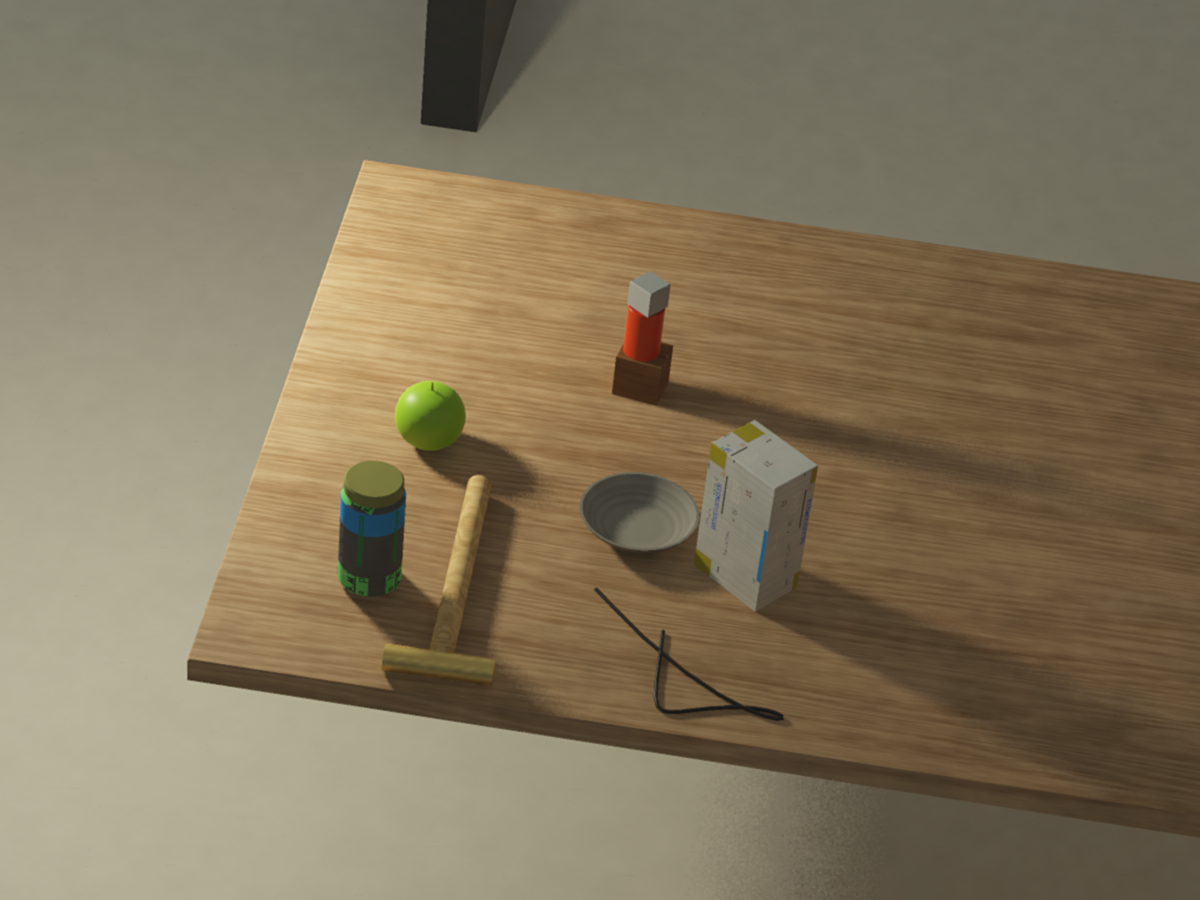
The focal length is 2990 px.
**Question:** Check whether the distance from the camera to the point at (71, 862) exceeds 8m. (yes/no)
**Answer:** No.

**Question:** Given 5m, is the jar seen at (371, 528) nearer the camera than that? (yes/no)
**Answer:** Yes.

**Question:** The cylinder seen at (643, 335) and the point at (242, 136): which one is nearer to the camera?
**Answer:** cylinder seen at (643, 335)

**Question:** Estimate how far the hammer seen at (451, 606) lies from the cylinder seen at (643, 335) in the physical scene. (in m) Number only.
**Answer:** 0.44

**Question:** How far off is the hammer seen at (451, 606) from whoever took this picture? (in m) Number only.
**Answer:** 3.01

